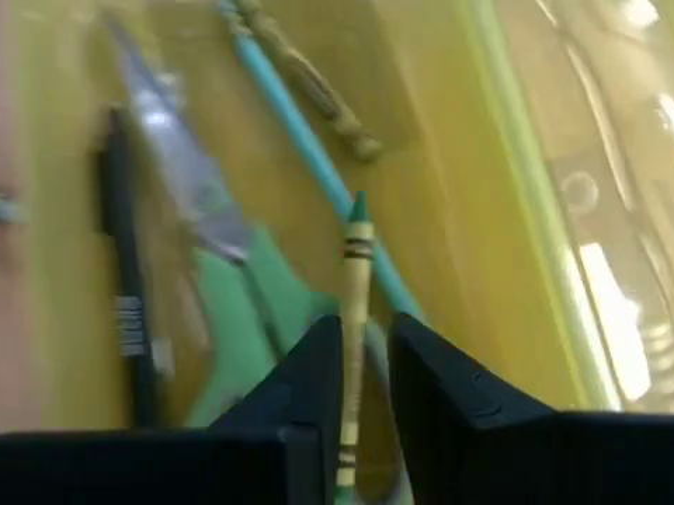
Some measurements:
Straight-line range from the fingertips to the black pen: 0.11 meters.
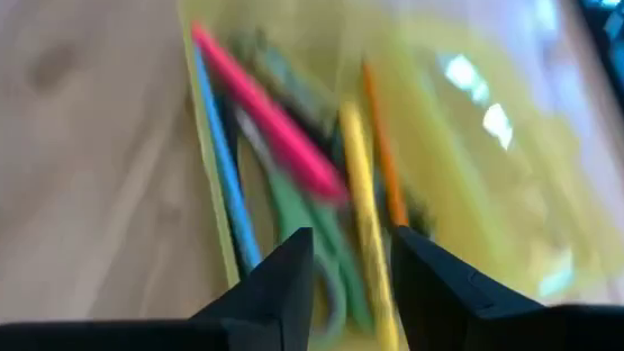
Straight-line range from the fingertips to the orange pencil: 0.10 meters.
